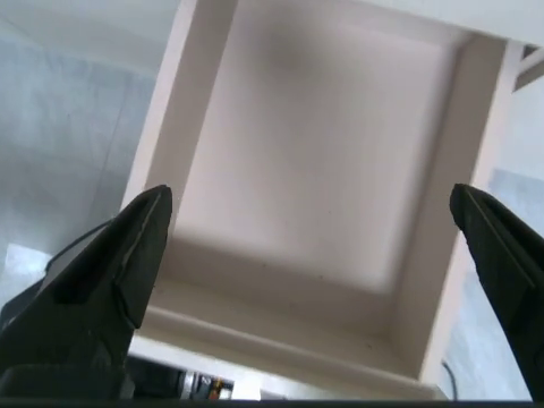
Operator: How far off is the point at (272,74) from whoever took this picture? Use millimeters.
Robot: About 513 millimeters.
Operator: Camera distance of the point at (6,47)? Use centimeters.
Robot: About 93.5 centimeters.
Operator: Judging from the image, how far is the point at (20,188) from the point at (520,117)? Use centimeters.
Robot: About 105.3 centimeters.
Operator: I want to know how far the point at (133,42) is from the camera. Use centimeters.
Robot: About 59.1 centimeters.
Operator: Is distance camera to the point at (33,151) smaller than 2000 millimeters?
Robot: Yes.
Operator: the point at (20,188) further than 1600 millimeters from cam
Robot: No.
